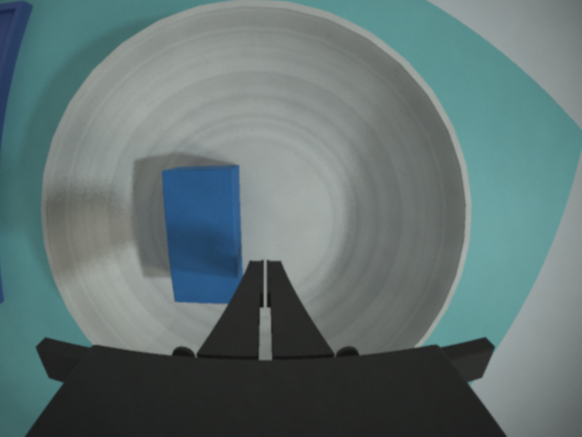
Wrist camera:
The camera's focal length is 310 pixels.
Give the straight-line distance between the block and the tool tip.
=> around 3.1 cm
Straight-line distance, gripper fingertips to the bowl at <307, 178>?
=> around 4.6 cm
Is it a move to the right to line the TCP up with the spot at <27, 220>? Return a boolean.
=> false
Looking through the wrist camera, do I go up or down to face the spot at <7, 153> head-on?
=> up
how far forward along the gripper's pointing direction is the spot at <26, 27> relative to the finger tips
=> around 2.8 cm
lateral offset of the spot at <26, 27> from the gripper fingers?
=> 15.5 cm to the left
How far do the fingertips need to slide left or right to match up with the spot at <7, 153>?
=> 16.7 cm to the left
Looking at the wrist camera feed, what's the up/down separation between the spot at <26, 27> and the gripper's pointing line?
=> 13.8 cm up
